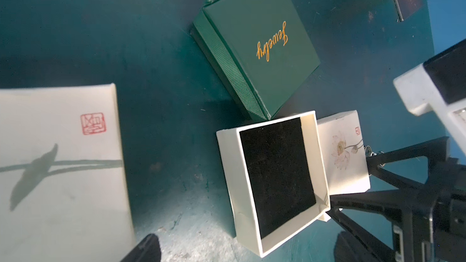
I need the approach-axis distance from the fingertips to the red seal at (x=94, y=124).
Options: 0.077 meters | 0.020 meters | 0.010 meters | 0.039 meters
0.020 meters
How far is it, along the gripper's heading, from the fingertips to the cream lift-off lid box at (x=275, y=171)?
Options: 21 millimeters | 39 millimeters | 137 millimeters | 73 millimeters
73 millimeters
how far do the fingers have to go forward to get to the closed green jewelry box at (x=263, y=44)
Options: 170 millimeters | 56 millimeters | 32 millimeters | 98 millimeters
98 millimeters
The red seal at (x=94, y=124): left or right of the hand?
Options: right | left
left
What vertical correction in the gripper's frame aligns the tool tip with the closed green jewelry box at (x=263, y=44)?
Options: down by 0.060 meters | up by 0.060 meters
up by 0.060 meters
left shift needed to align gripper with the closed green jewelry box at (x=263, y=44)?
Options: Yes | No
No
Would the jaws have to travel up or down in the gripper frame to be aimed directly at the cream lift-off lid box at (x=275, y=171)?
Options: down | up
down
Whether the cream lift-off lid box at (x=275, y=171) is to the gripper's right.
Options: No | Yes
Yes
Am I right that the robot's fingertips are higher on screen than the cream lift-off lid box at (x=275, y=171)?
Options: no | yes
no
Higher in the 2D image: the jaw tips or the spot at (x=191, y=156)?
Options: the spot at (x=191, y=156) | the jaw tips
the spot at (x=191, y=156)
